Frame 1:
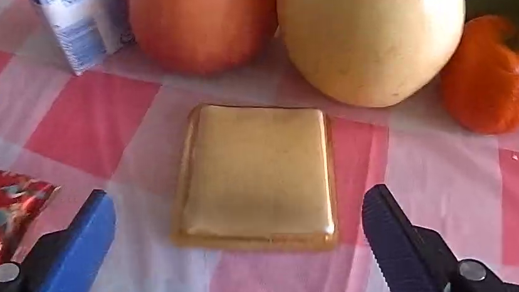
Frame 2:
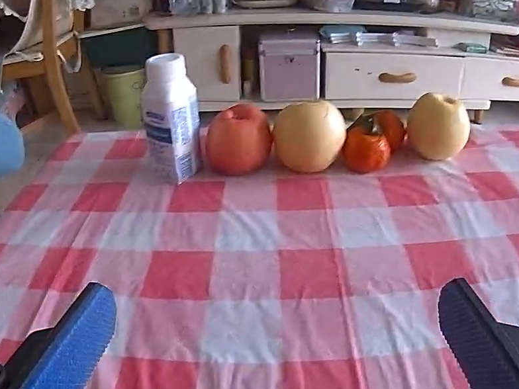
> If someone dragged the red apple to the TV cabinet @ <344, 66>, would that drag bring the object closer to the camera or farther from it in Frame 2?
farther
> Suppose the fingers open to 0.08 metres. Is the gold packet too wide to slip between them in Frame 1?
no
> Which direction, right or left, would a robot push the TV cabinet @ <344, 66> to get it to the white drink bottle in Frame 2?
left
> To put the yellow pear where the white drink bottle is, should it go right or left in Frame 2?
left
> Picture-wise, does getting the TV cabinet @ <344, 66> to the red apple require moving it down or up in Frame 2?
down
